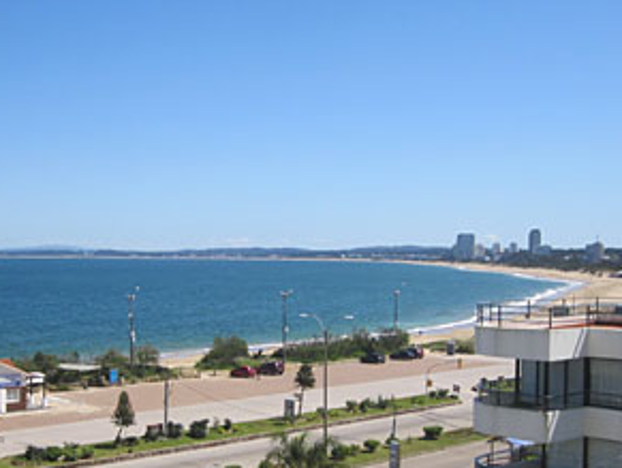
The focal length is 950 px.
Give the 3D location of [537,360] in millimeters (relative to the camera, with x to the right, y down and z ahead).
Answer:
(5569, 3130, 23531)

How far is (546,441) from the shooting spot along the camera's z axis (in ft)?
76.1

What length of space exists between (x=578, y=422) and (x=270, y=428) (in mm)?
43404

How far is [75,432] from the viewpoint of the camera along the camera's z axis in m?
62.2

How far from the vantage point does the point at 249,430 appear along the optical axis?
6409 centimetres

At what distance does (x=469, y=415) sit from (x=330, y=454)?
32571 millimetres

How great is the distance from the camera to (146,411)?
232 feet

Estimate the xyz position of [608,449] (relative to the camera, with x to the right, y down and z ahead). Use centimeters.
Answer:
(744, 543, 2381)

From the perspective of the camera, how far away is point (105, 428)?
63662mm

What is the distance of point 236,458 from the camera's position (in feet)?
186

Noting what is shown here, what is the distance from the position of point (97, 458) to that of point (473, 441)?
24.2 meters

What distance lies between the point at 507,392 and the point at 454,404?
51409 millimetres

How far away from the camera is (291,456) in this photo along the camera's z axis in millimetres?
37978

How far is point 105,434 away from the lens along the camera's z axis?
6170cm

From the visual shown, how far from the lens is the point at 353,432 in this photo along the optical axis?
65.2 m

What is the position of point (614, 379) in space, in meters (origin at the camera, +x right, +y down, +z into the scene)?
(7.59, 3.66, 23.95)

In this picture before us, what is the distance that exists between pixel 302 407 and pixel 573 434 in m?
51.2
